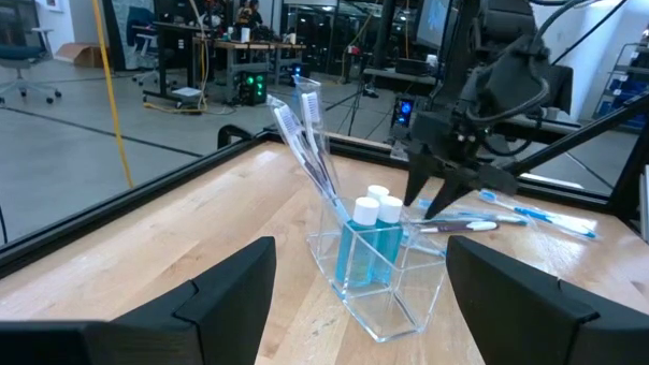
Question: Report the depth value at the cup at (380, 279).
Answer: 36.5 cm

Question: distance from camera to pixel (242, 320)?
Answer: 7.7 cm

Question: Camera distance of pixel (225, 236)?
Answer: 41.5 cm

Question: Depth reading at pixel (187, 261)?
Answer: 36.6 cm

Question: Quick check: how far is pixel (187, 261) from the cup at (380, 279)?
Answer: 20.5 cm

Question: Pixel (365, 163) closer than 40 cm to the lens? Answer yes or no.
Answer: no

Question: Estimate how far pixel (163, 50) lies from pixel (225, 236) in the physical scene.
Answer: 364.9 cm

